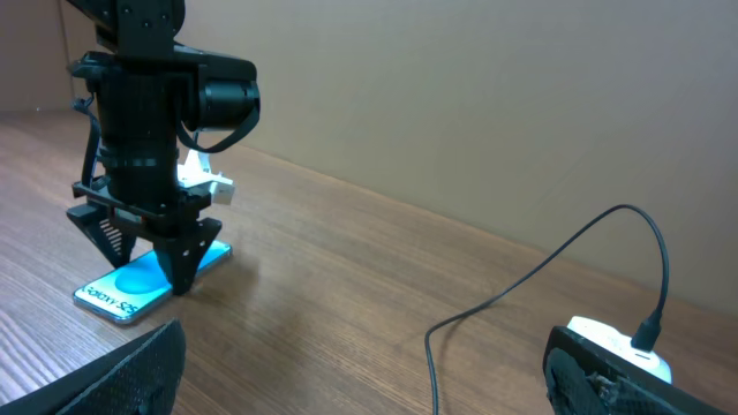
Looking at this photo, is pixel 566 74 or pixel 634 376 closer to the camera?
pixel 634 376

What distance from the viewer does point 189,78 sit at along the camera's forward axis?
12.06 inches

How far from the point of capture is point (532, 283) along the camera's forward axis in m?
0.49

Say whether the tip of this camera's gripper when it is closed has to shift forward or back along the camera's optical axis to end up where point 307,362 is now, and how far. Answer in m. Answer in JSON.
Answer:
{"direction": "forward", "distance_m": 0.222}

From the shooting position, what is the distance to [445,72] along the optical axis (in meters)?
0.57

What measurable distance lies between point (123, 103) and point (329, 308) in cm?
25.5

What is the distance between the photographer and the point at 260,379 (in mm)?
295

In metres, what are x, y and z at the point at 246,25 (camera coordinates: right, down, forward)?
(-0.229, -0.347, 0.714)

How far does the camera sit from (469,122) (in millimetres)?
580

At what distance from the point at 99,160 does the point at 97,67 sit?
0.244 feet

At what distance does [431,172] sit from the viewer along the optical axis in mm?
634

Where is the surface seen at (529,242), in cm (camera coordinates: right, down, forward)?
(26.2, 5.8, 59.4)

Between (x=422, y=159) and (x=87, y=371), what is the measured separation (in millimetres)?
597

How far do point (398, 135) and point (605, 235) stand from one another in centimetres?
35.1

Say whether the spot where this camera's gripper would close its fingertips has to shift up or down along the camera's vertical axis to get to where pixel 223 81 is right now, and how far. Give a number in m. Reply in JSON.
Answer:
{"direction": "up", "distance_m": 0.143}

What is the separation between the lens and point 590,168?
523 mm

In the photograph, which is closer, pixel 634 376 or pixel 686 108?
pixel 634 376

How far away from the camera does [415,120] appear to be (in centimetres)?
61.9

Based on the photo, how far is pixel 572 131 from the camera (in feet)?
1.70

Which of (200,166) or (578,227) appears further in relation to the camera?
(578,227)

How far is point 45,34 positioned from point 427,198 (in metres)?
0.85

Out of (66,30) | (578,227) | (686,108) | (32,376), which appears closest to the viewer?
(32,376)

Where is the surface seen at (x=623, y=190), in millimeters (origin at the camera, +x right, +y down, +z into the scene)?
(357, -22, 513)

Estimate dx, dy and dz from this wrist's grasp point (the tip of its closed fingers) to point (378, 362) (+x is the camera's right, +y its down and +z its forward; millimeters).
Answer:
(12, 104, 236)

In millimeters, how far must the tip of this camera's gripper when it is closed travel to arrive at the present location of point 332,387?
234

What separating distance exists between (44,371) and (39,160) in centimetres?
45.7

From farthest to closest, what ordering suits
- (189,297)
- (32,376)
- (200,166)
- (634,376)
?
(200,166) > (189,297) > (32,376) > (634,376)
